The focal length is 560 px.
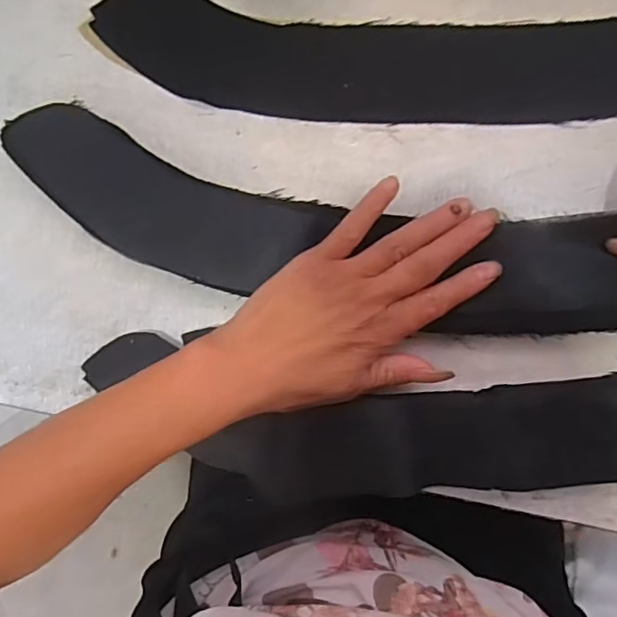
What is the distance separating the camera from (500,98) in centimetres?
37.0

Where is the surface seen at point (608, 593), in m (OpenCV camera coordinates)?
(0.352, 0.343, 0.694)

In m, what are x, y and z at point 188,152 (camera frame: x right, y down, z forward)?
(-0.078, -0.098, 0.360)

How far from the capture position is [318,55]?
36.4 centimetres

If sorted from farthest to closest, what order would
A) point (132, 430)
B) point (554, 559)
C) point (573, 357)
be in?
point (554, 559)
point (573, 357)
point (132, 430)

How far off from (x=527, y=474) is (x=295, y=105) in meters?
0.26

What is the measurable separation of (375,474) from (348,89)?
232 mm

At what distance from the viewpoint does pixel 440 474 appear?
1.051 ft

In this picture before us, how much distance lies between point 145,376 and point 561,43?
313 millimetres

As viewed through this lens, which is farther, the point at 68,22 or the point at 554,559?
the point at 554,559

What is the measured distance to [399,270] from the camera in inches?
12.52

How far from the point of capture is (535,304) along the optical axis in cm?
33.0

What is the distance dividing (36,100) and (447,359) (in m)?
0.31

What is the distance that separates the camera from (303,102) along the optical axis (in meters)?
0.36

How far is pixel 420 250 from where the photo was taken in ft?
1.06

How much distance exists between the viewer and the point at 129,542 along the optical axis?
30.31 inches

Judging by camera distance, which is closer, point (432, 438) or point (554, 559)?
point (432, 438)

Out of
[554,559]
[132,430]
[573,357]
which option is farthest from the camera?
[554,559]

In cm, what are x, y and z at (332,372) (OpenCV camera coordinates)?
(1.1, 3.6, 30.3)

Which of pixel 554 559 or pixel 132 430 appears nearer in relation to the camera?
pixel 132 430

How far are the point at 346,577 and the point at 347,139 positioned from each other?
285mm

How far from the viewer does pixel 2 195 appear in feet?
1.18

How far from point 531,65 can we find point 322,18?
12.9cm
